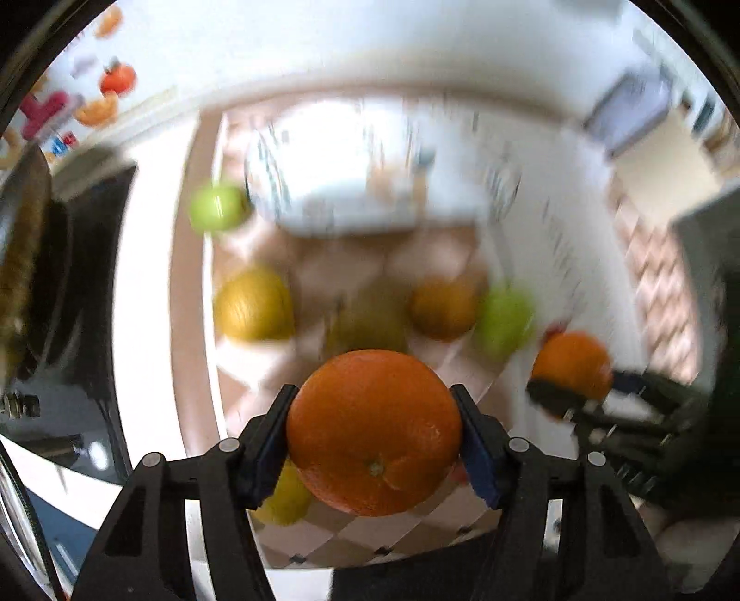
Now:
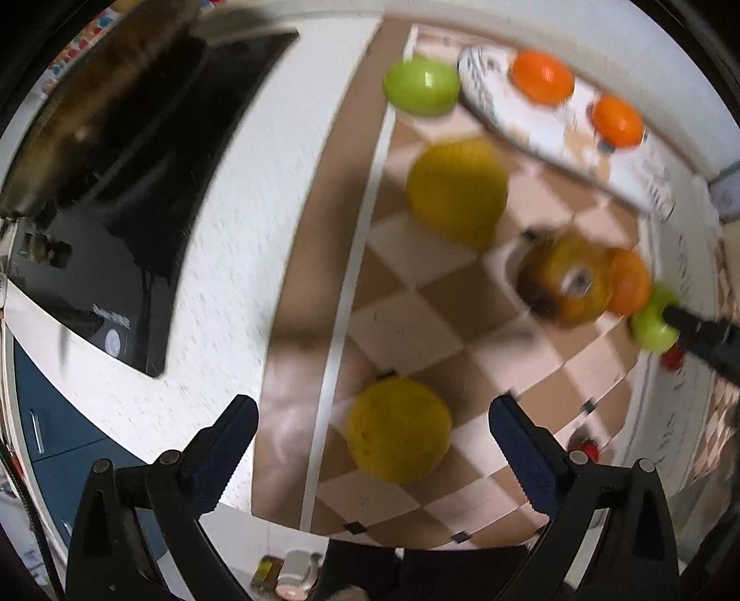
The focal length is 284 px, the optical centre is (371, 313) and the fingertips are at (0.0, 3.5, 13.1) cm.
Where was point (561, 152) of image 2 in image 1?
[363, 205]
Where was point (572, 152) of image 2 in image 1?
[377, 197]
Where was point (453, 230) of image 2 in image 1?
[261, 337]
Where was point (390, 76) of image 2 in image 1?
[192, 213]
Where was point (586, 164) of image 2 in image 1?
[395, 202]
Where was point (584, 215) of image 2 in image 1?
[399, 256]
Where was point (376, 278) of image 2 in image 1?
[230, 387]
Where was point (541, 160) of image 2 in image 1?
[339, 226]
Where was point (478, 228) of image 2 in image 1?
[280, 328]
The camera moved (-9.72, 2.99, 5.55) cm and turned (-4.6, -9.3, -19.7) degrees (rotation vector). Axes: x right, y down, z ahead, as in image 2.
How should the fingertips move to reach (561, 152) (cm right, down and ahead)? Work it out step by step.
Same point in image 1: (363, 205)
Lens distortion: too large to triangulate
Depth ≈ 17.5 cm
Right of the camera ≈ 16.5 cm
Down from the camera ≈ -14.1 cm
Offset = (right, down, depth) − fingertips = (16.5, -14.1, 17.5) − (0.0, 3.5, 13.1) = (16.5, -17.6, 4.4) cm
Between the fingers? no
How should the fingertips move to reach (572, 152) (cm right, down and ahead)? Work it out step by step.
Same point in image 1: (377, 197)
Lens distortion: too large to triangulate
Depth ≈ 17.5 cm
Right of the camera ≈ 18.0 cm
Down from the camera ≈ -14.4 cm
Offset = (right, down, depth) − fingertips = (18.0, -14.4, 17.5) − (0.0, 3.5, 13.1) = (18.0, -17.9, 4.4) cm
Between the fingers? no
